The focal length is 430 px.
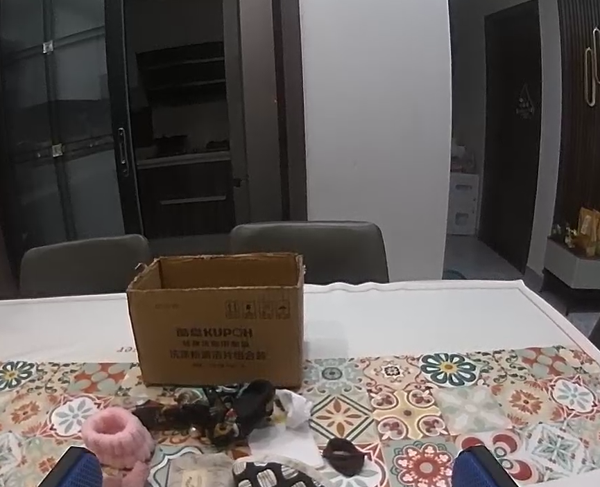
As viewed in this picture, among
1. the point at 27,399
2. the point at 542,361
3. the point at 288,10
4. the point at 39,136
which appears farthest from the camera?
the point at 39,136

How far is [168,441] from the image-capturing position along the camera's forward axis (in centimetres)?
46.0

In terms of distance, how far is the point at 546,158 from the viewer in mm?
2610

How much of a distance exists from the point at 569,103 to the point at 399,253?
1729 mm

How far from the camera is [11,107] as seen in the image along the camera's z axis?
1.618 meters

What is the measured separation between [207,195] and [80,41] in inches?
84.65

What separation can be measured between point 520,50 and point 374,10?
1.992 m

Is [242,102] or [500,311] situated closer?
[500,311]

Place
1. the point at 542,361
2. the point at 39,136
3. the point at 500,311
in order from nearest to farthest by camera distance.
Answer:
the point at 542,361
the point at 500,311
the point at 39,136

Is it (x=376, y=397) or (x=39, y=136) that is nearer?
(x=376, y=397)

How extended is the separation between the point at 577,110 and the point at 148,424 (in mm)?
2931

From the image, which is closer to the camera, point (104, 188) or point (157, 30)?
point (104, 188)

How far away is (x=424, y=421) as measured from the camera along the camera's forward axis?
19.33 inches

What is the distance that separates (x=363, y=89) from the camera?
158.5 cm

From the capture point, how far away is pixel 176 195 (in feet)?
11.943

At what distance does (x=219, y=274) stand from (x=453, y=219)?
3503 millimetres

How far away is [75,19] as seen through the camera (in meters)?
1.521

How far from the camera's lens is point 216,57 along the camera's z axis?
3.433 m

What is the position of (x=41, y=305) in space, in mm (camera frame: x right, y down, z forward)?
(-609, 123, 873)

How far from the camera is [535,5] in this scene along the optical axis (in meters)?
2.389

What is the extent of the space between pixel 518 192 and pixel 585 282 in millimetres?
1058

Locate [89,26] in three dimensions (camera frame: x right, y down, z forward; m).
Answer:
(-0.877, -0.997, 1.539)

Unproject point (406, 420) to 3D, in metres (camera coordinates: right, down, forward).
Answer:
(0.138, 0.219, 0.497)
